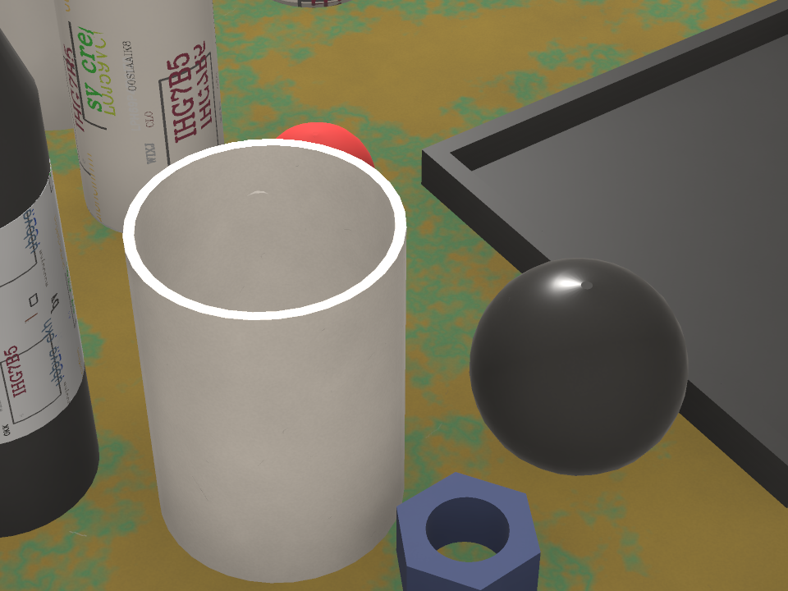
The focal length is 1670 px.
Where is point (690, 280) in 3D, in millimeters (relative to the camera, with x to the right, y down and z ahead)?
(104, -5, 589)

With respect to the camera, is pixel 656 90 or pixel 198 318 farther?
pixel 656 90

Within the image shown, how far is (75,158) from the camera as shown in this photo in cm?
64.5

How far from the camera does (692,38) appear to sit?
67.8 cm

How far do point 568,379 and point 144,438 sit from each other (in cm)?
14.3

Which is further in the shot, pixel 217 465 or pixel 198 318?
pixel 217 465

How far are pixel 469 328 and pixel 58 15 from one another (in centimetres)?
17.4

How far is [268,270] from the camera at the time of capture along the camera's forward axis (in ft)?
1.67

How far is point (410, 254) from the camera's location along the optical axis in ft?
1.98

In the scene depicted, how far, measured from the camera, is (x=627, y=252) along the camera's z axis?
1.968ft

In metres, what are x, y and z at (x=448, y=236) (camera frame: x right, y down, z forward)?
(0.020, -0.021, 0.611)

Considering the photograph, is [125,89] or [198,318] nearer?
[198,318]

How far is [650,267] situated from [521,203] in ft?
0.18

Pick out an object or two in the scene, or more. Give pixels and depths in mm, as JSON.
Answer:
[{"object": "ball", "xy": [579, 366], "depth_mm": 480}, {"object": "mug", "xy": [272, 387], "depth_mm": 439}]

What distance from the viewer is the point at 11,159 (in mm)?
426

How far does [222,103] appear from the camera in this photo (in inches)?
26.48

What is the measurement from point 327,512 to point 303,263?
0.08m

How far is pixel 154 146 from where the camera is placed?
0.58m
